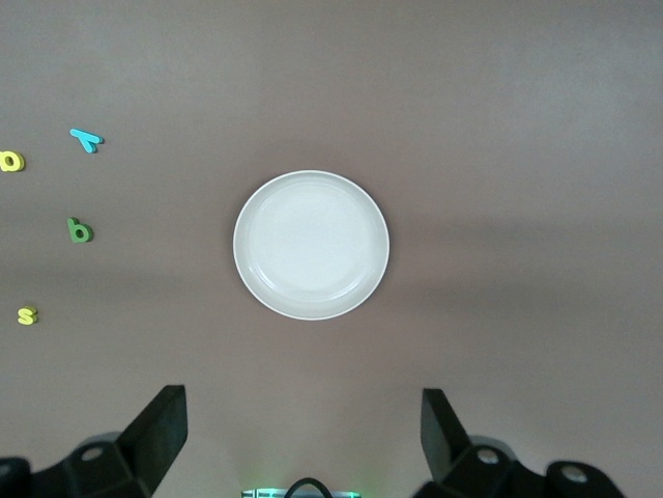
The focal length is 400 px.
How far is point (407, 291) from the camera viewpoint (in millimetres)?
552

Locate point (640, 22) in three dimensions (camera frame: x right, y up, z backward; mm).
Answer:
(354, 263, -460)

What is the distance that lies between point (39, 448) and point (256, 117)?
0.61 meters

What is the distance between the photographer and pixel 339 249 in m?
0.53

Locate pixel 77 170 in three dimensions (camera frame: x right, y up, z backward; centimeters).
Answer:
(-32.4, 10.1, -50.1)

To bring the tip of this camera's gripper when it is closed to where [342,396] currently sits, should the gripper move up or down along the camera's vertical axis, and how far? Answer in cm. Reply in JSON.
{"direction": "down", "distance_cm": 16.0}

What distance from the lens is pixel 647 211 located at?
52.3 centimetres

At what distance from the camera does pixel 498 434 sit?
623 mm

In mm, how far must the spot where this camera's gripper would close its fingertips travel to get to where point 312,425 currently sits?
501

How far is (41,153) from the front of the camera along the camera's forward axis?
1.622 ft

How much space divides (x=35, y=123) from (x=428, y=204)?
49.6 cm

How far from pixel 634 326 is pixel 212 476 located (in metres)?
0.68

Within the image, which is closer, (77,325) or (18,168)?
(18,168)

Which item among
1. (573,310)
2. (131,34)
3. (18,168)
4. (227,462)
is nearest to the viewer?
(131,34)

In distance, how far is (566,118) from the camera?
1.605 feet

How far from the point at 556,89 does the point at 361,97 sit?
237 millimetres

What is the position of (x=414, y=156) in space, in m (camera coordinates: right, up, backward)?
(0.101, 0.118, -0.501)

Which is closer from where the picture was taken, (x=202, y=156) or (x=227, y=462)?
(x=202, y=156)

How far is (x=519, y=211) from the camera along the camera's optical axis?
52.2 cm

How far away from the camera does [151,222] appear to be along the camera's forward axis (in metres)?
0.52

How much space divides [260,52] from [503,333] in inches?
19.38

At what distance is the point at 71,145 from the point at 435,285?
19.71 inches

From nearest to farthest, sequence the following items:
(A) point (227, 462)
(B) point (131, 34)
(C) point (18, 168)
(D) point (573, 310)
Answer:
(B) point (131, 34) → (C) point (18, 168) → (D) point (573, 310) → (A) point (227, 462)

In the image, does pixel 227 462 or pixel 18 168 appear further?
pixel 227 462

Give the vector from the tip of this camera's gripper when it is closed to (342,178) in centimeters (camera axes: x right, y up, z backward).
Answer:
(2.1, 14.6, -32.2)

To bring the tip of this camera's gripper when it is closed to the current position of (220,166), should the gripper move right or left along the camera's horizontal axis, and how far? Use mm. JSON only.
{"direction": "left", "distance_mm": 132}

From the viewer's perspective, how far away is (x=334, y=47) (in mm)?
464
